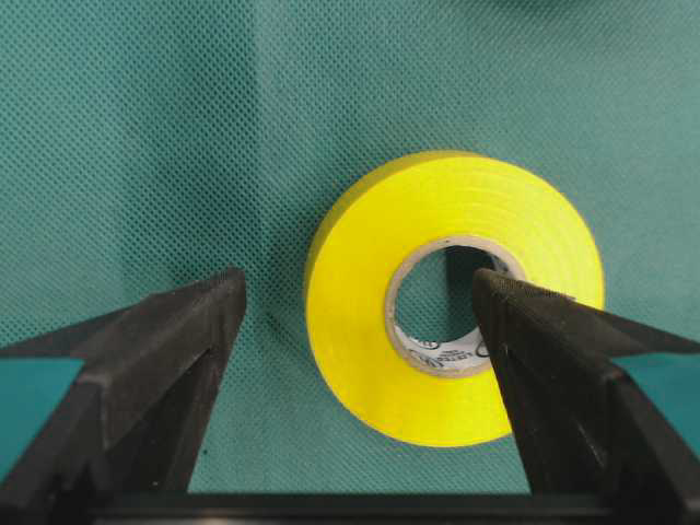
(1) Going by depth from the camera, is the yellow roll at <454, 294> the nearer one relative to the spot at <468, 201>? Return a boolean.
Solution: false
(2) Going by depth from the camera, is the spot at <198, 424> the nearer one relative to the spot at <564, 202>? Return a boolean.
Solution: true
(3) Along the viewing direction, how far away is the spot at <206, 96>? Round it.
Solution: 7 inches
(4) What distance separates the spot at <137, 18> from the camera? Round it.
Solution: 6 inches
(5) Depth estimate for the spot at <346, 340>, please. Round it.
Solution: 7 inches
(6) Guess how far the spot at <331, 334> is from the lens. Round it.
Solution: 7 inches
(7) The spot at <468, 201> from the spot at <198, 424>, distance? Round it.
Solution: 3 inches
